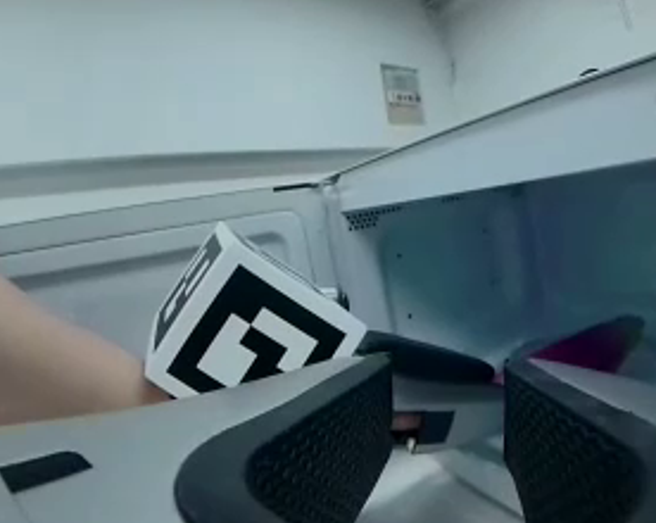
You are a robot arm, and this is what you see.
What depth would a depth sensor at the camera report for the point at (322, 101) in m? 2.51m.
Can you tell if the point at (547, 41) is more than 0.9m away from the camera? Yes.
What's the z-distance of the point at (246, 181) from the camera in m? 2.40m.
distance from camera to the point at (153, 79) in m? 2.02m.
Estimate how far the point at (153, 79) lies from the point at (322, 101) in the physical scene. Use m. 1.15m.
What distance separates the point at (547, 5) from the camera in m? 2.03m.
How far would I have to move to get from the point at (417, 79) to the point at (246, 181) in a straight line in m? 1.77m.
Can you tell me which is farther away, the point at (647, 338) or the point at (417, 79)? The point at (417, 79).
